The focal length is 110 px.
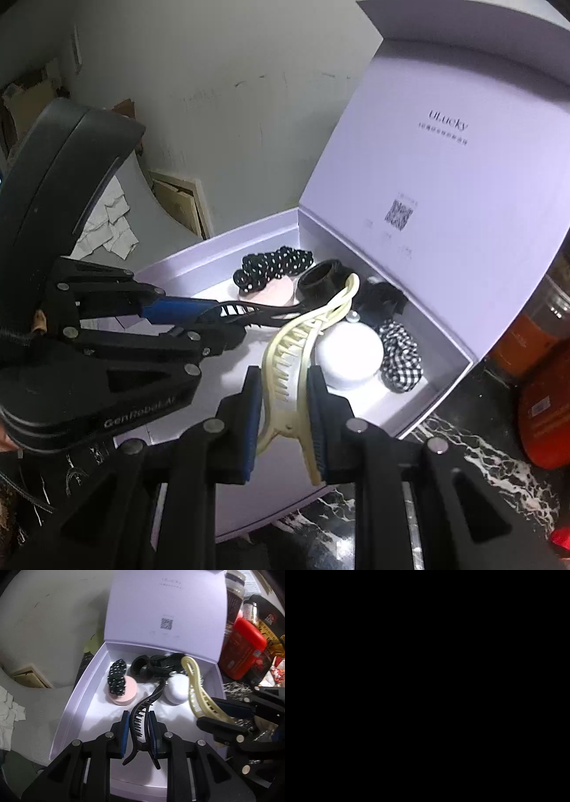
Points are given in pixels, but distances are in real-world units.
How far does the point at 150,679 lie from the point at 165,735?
0.130 m

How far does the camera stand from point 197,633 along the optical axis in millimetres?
157

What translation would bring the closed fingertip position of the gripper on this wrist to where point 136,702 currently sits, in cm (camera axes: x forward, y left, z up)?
(5.9, 0.4, 0.4)

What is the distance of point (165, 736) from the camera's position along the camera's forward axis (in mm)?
77

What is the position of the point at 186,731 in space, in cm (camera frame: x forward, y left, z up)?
(16.1, -7.9, -7.9)

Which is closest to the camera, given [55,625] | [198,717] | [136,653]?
[198,717]

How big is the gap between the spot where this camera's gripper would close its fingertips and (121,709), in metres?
0.060

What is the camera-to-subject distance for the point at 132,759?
0.137 metres

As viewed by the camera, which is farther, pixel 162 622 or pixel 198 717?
pixel 162 622

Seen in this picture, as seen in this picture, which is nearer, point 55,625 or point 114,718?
point 114,718

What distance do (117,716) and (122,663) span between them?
9.5 cm

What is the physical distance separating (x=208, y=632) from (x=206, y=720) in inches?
6.04

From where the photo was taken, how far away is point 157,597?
0.143 meters

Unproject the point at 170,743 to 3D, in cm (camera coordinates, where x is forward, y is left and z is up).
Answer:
(6.9, -2.3, -4.3)

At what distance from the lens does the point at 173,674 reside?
6.75 inches

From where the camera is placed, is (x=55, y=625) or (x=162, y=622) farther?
(x=55, y=625)

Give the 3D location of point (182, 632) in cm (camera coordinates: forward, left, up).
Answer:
(16.2, -7.3, 9.0)

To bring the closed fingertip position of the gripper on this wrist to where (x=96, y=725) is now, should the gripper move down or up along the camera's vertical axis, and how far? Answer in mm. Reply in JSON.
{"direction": "down", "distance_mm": 33}

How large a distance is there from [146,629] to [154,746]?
0.174m

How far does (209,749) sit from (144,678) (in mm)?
154

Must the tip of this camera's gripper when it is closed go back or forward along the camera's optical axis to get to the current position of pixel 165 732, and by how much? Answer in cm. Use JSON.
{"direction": "back", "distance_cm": 4.5}

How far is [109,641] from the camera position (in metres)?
0.195

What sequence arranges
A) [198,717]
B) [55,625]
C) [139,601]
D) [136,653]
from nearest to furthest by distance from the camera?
1. [198,717]
2. [139,601]
3. [136,653]
4. [55,625]

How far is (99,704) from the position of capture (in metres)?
0.185

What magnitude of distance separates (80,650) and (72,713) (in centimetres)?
35.0

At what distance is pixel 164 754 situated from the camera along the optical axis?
6.6 centimetres

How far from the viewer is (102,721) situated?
16.9 cm
